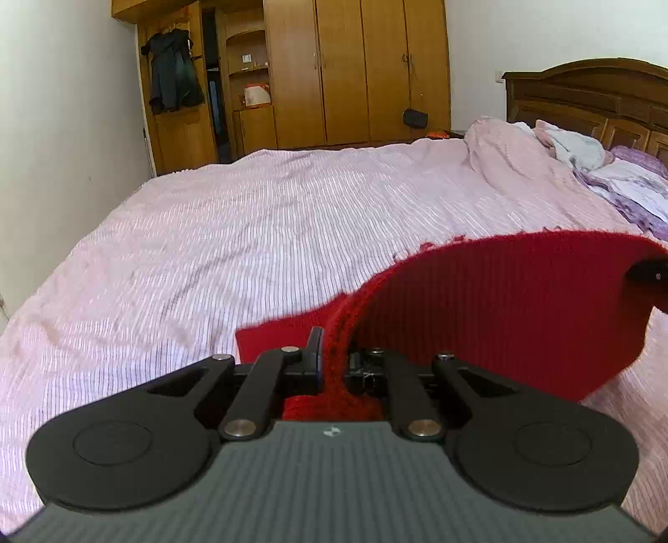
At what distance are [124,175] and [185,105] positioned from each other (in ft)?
2.671

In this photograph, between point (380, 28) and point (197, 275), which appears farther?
point (380, 28)

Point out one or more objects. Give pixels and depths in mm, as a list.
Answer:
- red knit garment [501, 309]: 145 mm

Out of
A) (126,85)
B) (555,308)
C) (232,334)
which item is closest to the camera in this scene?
(555,308)

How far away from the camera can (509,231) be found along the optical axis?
21.93 inches

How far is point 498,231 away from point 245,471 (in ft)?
2.053

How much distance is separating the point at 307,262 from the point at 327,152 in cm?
89.8

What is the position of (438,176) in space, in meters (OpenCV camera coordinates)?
(0.313, -0.272, 0.882)

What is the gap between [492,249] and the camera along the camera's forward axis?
134 mm

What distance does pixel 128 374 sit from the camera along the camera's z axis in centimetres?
29.3

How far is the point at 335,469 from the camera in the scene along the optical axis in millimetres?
50

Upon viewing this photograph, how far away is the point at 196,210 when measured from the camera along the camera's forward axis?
77.5cm

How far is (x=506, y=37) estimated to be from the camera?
4.845ft

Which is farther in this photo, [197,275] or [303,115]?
[303,115]

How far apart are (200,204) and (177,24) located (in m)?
2.547

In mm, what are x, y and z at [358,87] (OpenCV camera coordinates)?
(195, -1482, 2293)

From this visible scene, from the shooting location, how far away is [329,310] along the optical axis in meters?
0.398

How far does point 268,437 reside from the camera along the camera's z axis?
59mm
